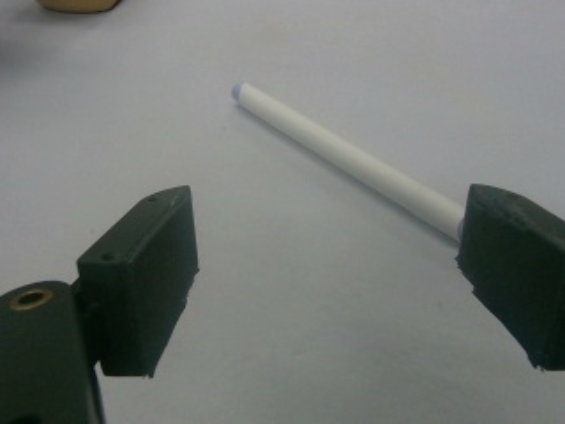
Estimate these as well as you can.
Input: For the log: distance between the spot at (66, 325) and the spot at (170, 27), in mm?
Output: Somewhere around 271 mm.
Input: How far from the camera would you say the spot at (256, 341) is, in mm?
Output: 139 mm from the camera.
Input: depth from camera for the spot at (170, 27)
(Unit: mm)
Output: The camera is 282 mm from the spot at (170, 27).
